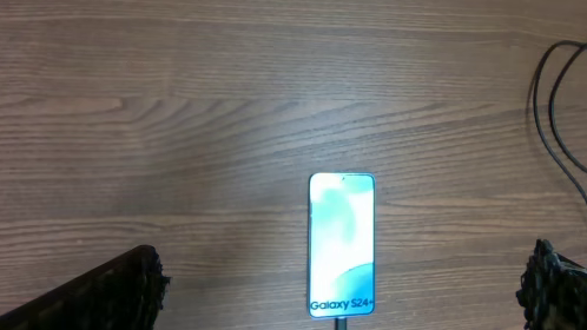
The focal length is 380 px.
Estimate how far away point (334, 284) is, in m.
0.425
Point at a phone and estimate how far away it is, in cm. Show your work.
Pixel: (342, 191)
Endpoints: (341, 173), (341, 316)
Size in the image = 316 − 173 = 143 px
Actual size ≈ 15.7 cm
Depth = focal length × actual size ÷ size in the image = 380 × 15.7 ÷ 143 = 41.7 cm
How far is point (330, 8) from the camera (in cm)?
46.9
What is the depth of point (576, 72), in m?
0.545
